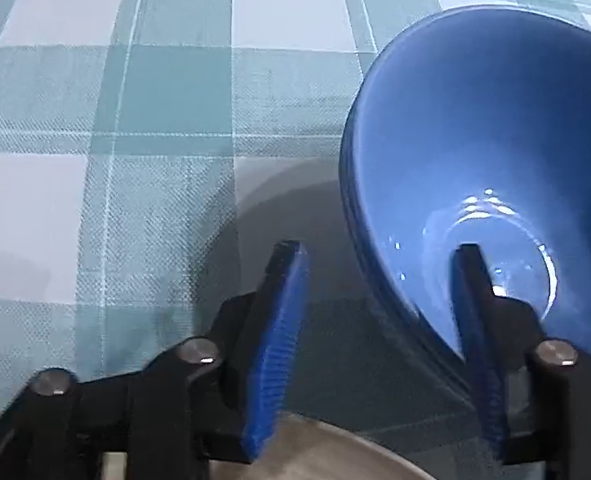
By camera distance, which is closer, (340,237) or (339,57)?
(340,237)

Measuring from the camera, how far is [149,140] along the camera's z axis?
0.306 m

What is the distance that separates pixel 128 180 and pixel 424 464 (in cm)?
23.1

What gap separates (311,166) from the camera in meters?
0.316

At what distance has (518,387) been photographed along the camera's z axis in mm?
80

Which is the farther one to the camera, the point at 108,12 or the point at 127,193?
the point at 108,12

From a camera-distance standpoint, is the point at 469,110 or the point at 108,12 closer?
the point at 469,110

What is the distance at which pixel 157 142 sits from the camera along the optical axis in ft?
1.003

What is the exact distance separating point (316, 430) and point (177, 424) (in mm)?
138

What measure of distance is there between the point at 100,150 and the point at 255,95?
112 mm

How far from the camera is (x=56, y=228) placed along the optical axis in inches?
10.66

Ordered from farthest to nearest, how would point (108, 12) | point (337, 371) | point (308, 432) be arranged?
point (108, 12) > point (337, 371) > point (308, 432)

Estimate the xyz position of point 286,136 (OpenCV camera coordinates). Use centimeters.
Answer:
(-0.6, -6.7, 32.2)

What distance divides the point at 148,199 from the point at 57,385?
0.215m

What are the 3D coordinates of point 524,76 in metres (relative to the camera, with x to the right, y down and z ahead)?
(0.102, -0.071, 0.200)

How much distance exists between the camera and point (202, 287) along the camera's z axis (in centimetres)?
27.2

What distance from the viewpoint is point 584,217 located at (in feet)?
0.699

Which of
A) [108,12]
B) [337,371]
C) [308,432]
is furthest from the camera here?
[108,12]

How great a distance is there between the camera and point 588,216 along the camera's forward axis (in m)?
0.212

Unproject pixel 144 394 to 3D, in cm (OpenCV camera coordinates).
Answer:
(-2.6, 2.7, 8.2)

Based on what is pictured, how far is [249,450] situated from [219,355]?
0.062 feet

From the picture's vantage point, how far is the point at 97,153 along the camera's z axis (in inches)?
11.64
